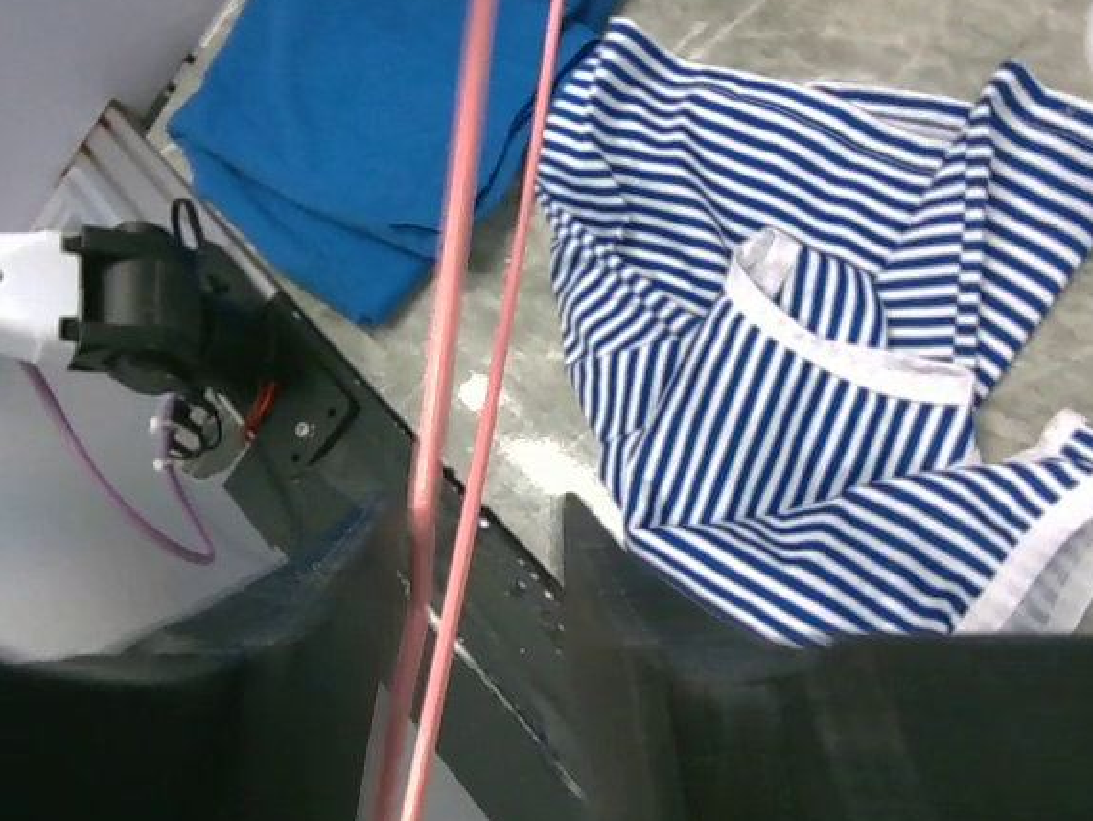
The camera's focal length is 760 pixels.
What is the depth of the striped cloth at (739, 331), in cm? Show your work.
Physical size ≈ 22.5 cm
Edges: (562, 331), (1030, 331)
Size in the image = 1030 - 562 = 468 px
Depth = focal length · physical size / size in the image = 760 · 22.5 / 468 = 36.5 cm
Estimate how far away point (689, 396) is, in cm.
35.6
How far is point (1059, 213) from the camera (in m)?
0.335
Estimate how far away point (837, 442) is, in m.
0.342
